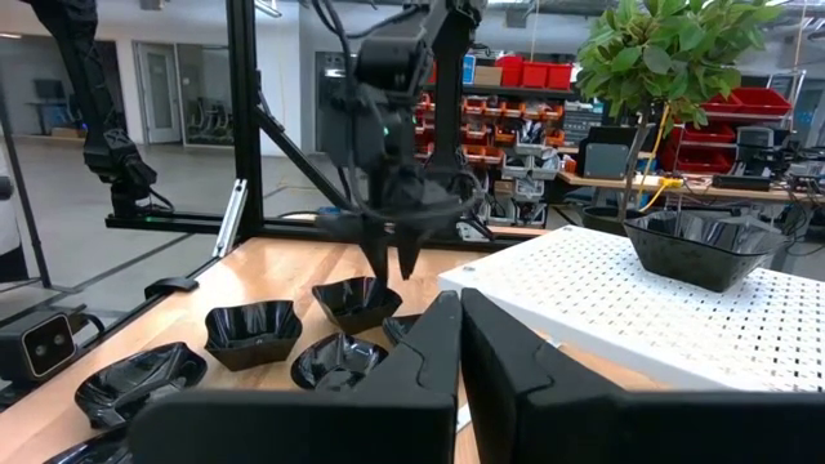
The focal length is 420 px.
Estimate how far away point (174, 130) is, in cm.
469.4
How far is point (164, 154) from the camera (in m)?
4.747
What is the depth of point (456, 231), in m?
0.797
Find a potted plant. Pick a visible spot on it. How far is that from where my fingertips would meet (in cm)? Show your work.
Where the fingertips would meet: at (454, 304), depth ~ 10.9 cm
Potted plant: at (660, 52), depth ~ 50.3 cm
Forward = object depth - fingertip depth = 50.3 - 10.9 = 39.4 cm
Right of the fingertips ~ 29.2 cm
Down from the fingertips ~ -24.1 cm
Straight-line distance = sqrt(forward**2 + right**2 + down**2) = sqrt(39.4**2 + 29.2**2 + (-24.1)**2) = 54.6 cm
